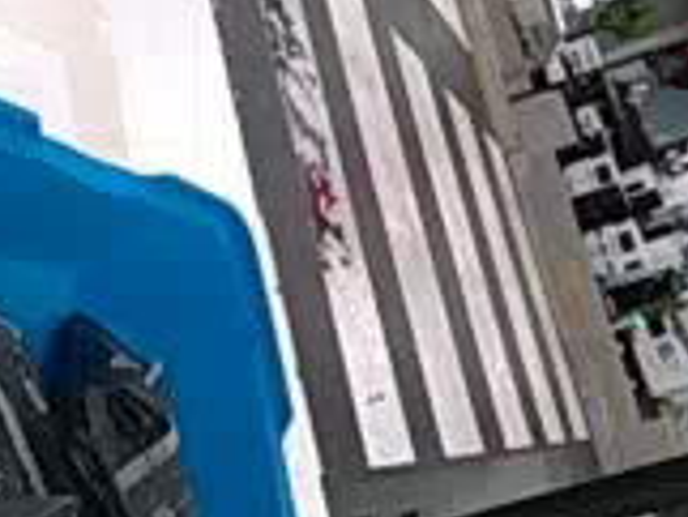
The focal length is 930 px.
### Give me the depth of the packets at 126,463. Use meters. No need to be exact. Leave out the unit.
0.38

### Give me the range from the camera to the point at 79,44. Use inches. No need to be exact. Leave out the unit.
22

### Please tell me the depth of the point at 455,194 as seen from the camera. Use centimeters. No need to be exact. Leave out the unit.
485

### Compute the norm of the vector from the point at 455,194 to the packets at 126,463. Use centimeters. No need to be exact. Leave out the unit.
455

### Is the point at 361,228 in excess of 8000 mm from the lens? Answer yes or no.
no

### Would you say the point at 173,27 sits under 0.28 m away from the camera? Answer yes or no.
no

